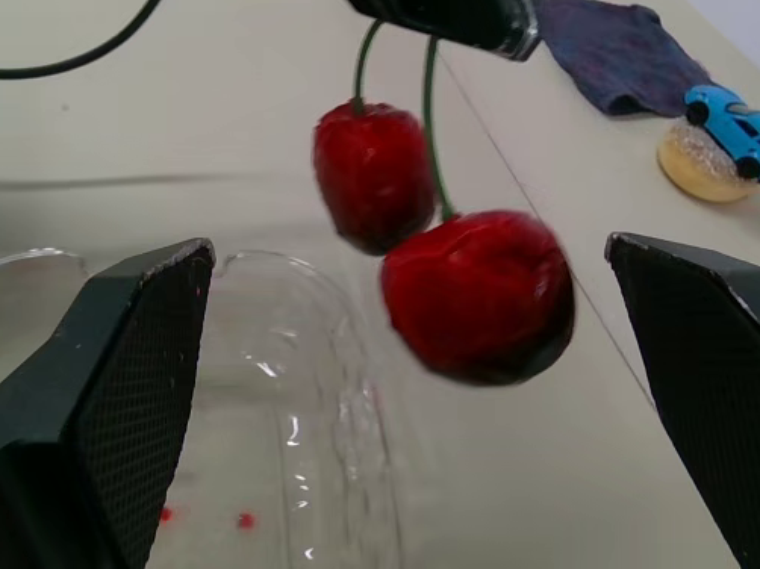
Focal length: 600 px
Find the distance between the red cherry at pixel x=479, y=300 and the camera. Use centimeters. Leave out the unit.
8
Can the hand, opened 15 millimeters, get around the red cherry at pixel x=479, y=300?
no
